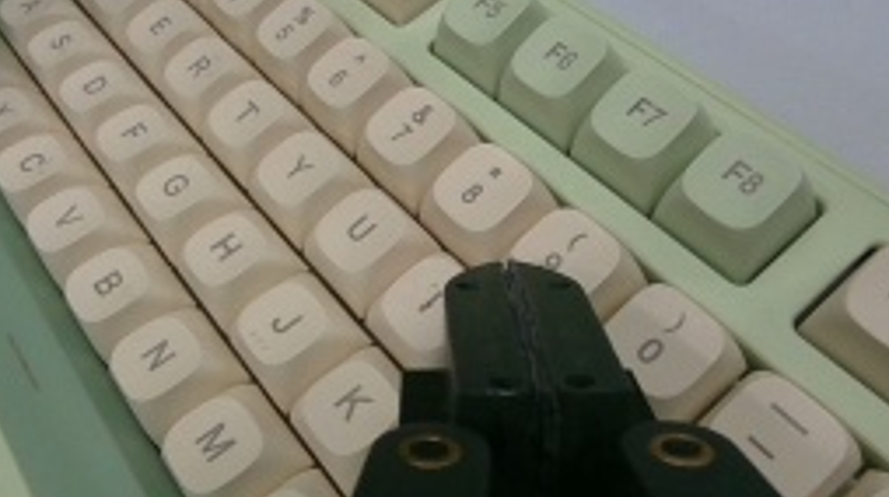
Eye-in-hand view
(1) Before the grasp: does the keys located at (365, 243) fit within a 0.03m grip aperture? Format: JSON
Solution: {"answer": true}
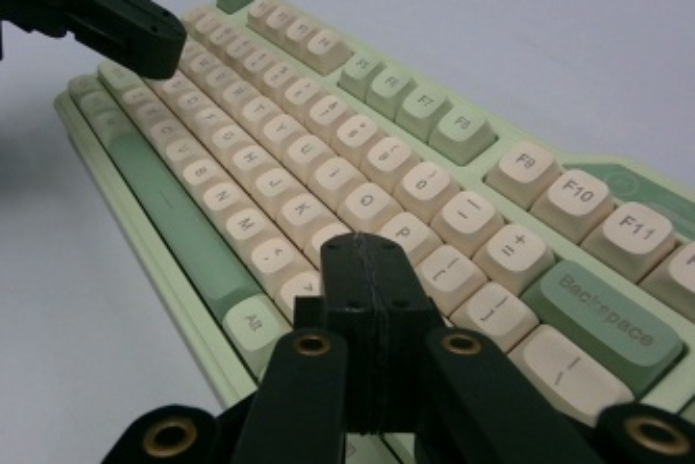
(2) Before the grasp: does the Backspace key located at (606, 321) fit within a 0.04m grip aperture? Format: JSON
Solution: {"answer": true}
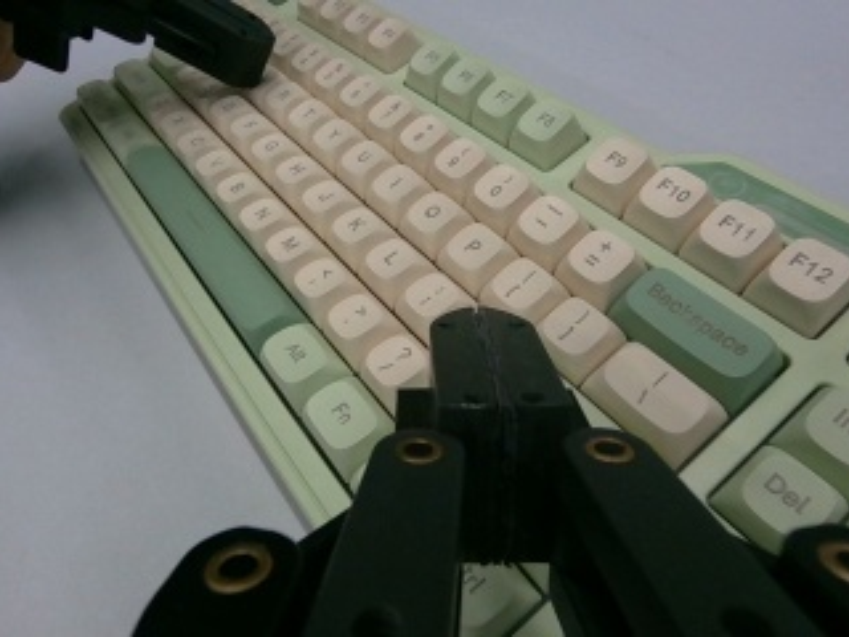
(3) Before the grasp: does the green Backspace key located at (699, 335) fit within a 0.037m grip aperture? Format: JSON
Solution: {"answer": true}
